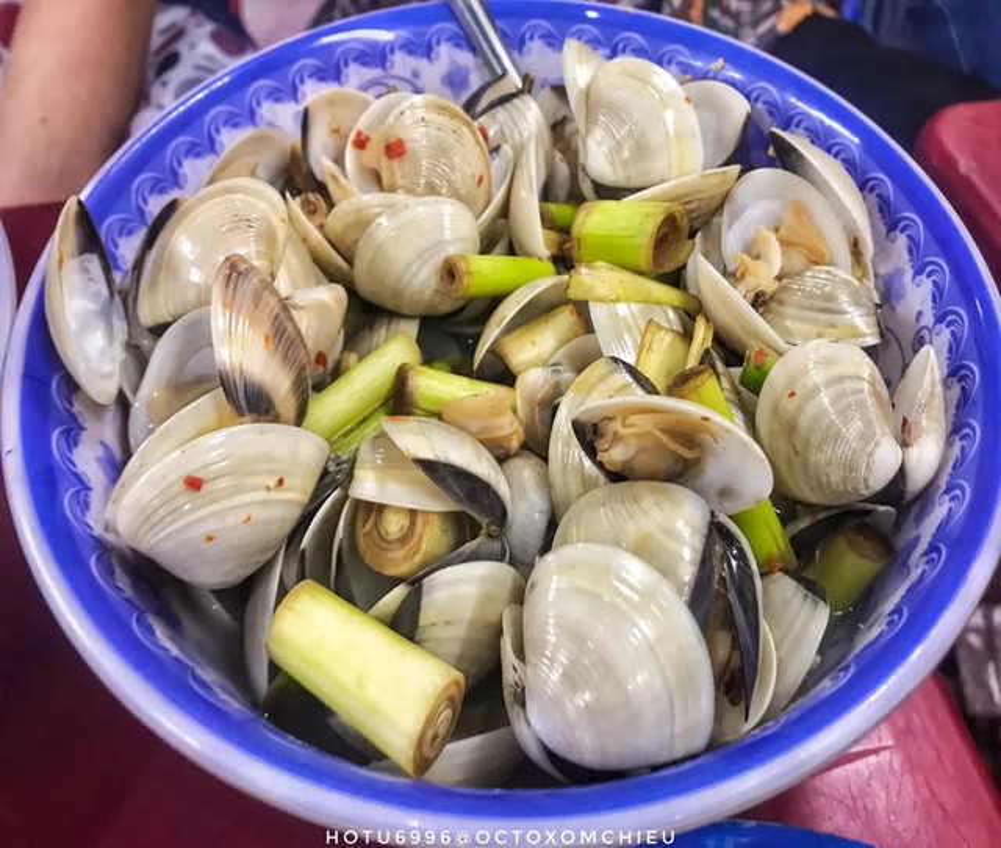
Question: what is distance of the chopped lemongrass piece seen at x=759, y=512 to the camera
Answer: Approx. 33.3 centimeters

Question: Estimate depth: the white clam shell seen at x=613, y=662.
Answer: Approx. 29.1 centimeters

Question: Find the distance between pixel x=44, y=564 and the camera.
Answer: Approx. 31.5 centimeters

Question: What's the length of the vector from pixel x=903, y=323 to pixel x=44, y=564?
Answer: Approx. 23.8 centimeters

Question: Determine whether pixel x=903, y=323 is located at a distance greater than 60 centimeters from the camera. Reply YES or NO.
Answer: NO

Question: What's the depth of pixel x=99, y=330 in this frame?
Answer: Approx. 35.4 centimeters

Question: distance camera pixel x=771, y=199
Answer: Approx. 39.1 centimeters

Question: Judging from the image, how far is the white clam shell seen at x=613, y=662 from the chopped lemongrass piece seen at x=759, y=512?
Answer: Approx. 6.5 centimeters

